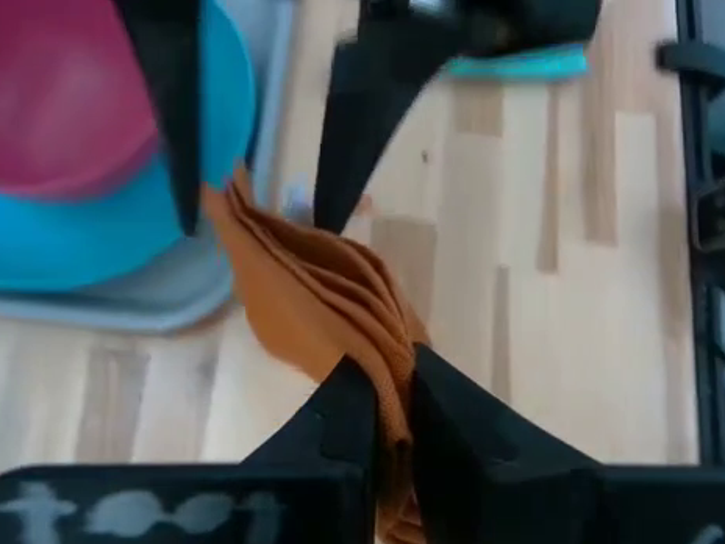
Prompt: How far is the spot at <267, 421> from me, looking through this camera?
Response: 31.6 centimeters

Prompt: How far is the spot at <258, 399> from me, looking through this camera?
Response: 31.9 centimeters

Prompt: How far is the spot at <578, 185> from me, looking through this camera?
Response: 37.7 centimeters

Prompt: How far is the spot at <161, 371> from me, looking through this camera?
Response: 31.8 centimeters

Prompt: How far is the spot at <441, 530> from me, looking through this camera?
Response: 7.4 centimeters

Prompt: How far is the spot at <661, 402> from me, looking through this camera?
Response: 34.0 centimeters

